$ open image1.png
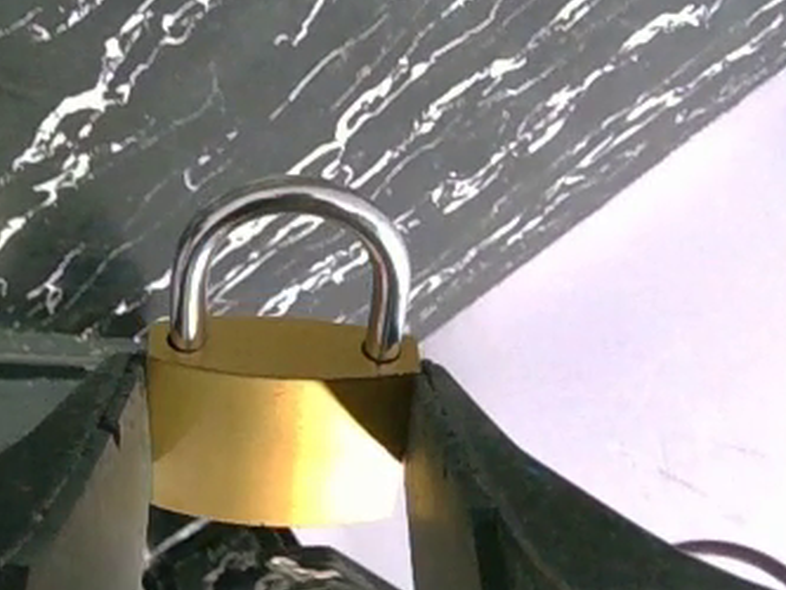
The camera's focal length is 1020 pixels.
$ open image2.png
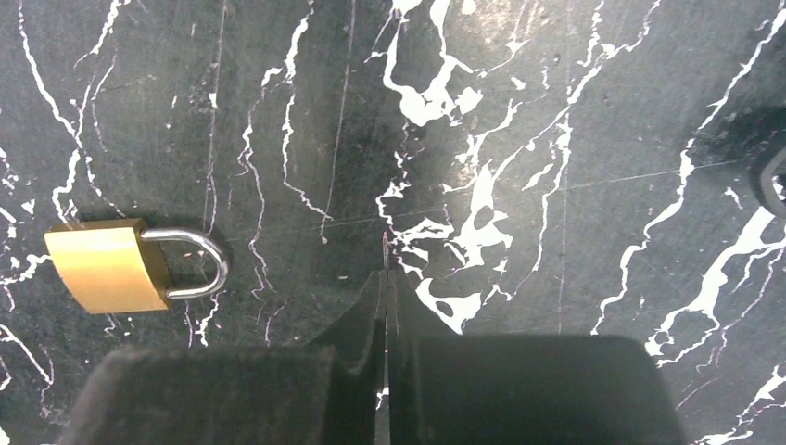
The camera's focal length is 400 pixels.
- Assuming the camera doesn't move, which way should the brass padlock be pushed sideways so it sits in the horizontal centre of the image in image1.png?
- Right.
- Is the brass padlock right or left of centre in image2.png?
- Left.
